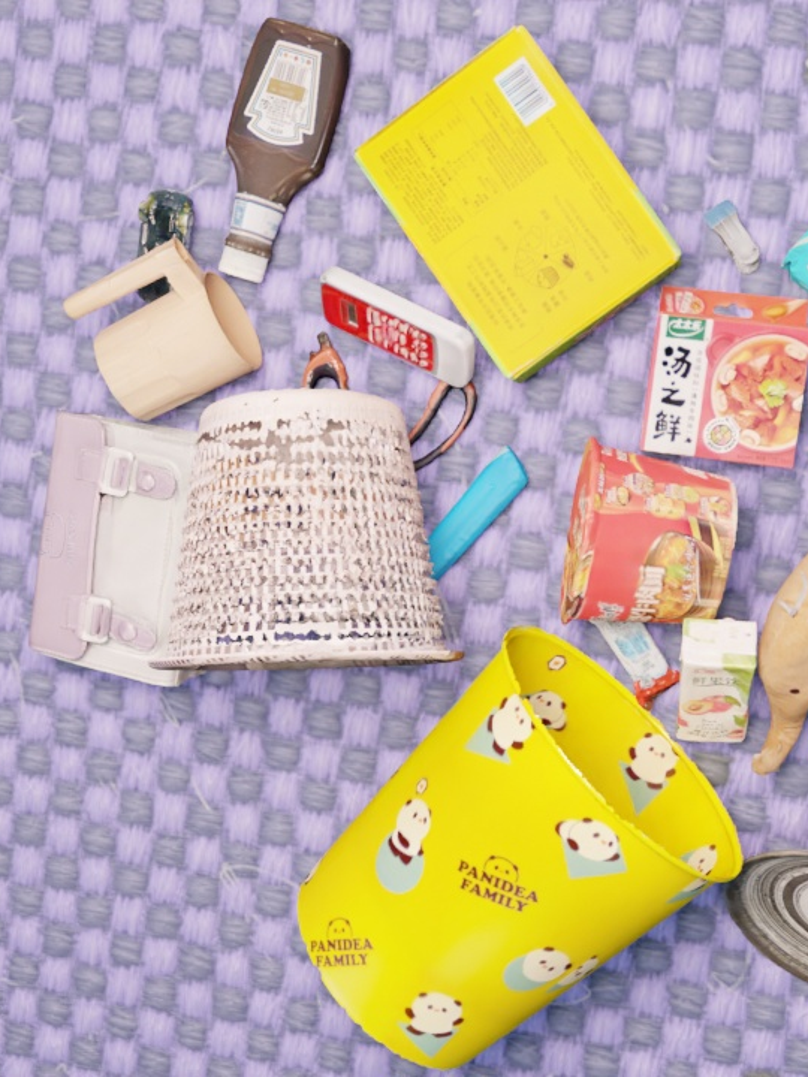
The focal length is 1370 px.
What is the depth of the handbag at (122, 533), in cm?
109.0
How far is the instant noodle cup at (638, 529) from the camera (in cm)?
100.1
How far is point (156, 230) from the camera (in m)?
1.08
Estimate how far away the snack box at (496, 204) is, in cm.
102.3
